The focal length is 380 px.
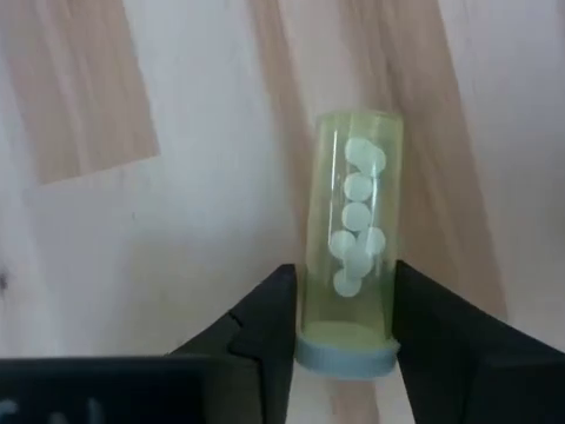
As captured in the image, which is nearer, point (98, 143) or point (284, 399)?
point (284, 399)

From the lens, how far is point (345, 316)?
0.088 m

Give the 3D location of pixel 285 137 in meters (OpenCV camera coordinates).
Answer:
(0.001, -0.020, 0.102)

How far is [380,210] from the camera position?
0.092 m

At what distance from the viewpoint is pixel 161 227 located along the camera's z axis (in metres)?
0.107

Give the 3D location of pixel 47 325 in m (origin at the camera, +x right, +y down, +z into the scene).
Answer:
(-0.067, 0.033, 0.112)

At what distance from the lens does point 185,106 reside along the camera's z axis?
105 millimetres

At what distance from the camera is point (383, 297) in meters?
0.090

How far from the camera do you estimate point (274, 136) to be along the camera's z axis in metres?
0.103

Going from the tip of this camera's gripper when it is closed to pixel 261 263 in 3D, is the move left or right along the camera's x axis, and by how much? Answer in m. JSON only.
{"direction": "left", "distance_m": 0.022}

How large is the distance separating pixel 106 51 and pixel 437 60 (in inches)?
3.48

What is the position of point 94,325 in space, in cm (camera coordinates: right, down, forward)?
(-5.3, 3.2, 11.0)

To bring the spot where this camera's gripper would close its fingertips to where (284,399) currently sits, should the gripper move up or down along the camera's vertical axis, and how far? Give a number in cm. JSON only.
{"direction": "down", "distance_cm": 2.1}

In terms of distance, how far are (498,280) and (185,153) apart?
0.091 meters

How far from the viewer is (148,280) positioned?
0.108 m

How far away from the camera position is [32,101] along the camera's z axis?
109 millimetres

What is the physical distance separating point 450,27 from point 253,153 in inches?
2.40

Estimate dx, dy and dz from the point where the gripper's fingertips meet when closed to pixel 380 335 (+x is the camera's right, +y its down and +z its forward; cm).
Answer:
(0.7, 0.9, -2.1)

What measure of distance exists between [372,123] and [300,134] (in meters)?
0.019

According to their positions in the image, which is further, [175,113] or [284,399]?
[175,113]

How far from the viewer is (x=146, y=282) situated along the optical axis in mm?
108

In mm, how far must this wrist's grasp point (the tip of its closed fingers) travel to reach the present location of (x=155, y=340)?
54

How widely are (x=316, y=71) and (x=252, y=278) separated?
0.058 m

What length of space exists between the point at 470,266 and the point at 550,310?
25 mm
